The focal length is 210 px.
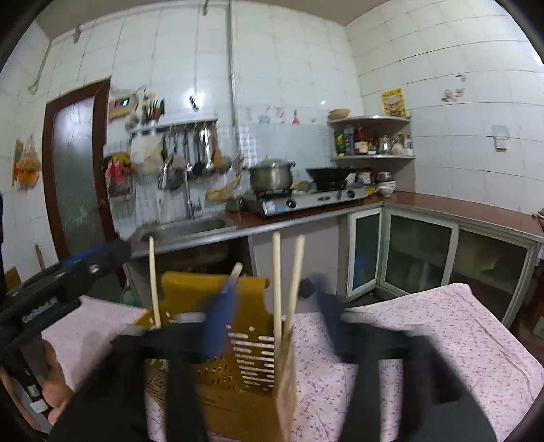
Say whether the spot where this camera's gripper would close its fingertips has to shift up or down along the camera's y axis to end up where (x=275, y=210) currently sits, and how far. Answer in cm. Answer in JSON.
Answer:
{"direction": "up", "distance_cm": 9.5}

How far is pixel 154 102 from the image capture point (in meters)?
1.04

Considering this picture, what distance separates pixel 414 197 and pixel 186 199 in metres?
1.61

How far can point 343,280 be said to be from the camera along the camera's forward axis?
1260 mm

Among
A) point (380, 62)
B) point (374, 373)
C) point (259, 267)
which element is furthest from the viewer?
point (380, 62)

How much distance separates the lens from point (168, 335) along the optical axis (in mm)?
75

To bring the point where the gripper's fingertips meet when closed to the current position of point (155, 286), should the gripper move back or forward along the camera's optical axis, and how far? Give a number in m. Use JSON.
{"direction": "forward", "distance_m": 0.063}

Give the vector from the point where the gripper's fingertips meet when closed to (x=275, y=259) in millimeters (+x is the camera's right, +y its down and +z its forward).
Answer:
(1, -9, 25)

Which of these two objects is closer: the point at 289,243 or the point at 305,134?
the point at 289,243

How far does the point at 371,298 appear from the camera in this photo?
53.61 inches

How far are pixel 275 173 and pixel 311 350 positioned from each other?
96.3 centimetres

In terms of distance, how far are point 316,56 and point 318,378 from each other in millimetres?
2182

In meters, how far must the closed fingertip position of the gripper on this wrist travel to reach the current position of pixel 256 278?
0.04

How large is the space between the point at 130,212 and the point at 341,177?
141.5cm

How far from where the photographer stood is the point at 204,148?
3.945ft

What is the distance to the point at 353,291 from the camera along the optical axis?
1295 millimetres

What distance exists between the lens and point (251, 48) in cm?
124.0

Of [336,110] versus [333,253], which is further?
[336,110]

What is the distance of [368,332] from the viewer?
0.245ft

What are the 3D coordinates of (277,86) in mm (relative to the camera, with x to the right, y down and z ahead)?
(37, -1071, 1399)

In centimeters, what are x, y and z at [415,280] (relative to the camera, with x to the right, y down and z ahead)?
(92.4, 37.3, 109.2)

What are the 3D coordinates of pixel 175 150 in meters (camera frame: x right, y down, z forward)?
(-0.624, -0.464, 1.186)

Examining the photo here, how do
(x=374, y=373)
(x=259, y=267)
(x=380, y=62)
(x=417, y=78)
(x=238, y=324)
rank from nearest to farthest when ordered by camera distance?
(x=374, y=373) < (x=238, y=324) < (x=259, y=267) < (x=417, y=78) < (x=380, y=62)

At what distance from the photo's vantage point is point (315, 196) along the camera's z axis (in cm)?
110.0

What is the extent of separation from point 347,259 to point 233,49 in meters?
1.72

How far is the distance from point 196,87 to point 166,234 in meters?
1.03

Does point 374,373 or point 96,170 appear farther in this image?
point 96,170
